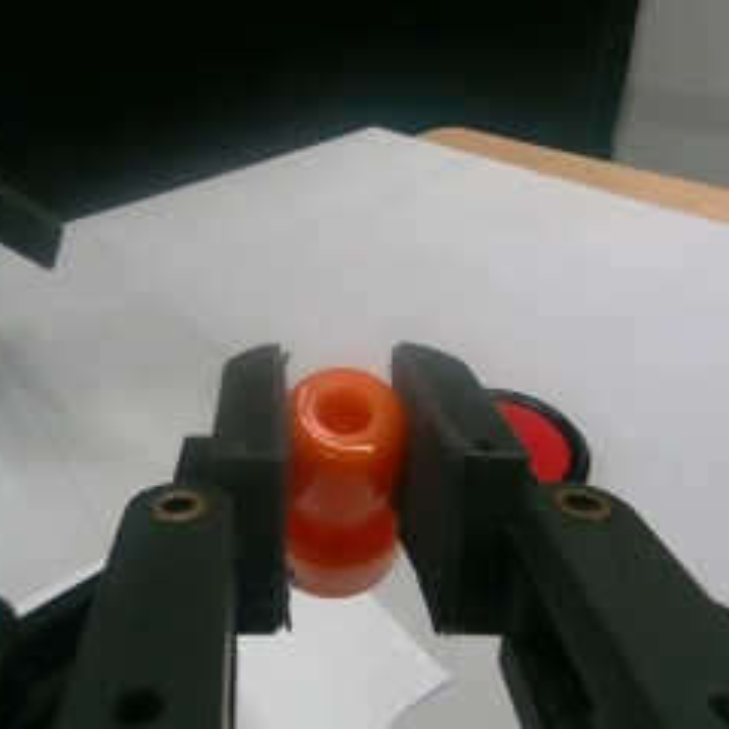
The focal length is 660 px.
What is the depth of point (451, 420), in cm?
8.0
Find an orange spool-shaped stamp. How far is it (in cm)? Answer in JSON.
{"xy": [347, 411], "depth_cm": 9.5}
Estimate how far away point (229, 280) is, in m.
0.41
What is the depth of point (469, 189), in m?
0.48
